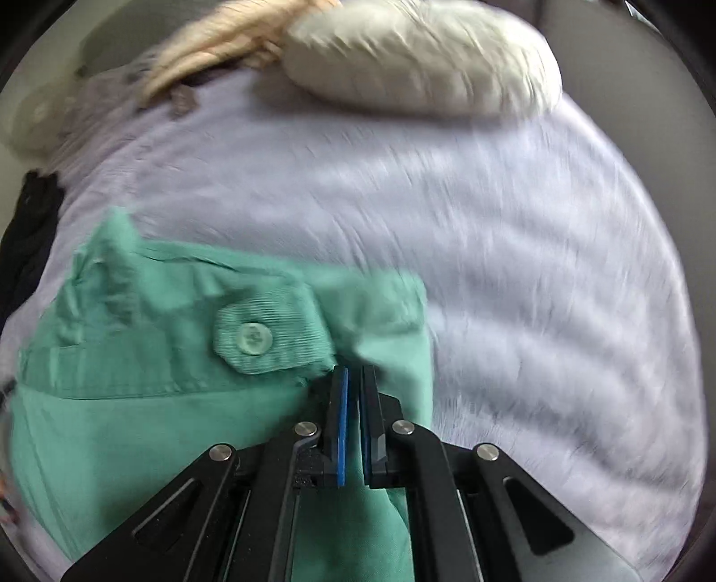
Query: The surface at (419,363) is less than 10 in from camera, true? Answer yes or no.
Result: yes
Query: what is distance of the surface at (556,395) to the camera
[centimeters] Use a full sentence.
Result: The surface at (556,395) has a depth from the camera of 13 cm.
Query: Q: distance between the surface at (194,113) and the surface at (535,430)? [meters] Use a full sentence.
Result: The distance separating the surface at (194,113) and the surface at (535,430) is roughly 0.52 m.
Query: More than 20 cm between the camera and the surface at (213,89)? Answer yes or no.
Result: yes
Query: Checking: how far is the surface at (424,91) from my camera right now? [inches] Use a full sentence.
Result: From where the picture was taken, the surface at (424,91) is about 8 in away.
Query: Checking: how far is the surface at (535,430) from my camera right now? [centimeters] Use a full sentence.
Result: The camera sees the surface at (535,430) at a depth of 12 cm.
